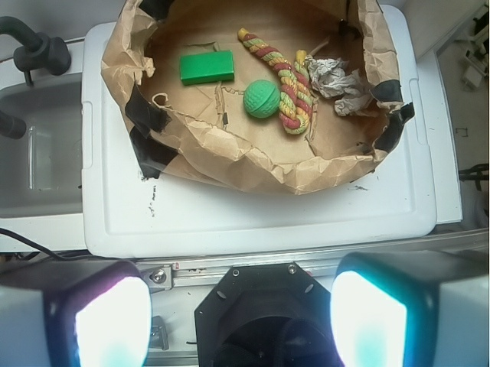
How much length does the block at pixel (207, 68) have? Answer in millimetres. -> 63
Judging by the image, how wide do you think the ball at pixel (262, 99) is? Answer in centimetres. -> 3.9
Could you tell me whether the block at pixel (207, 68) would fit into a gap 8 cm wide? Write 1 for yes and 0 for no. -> 1
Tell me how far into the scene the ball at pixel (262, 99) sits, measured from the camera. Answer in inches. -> 10.4
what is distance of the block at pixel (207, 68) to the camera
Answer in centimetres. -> 28.8
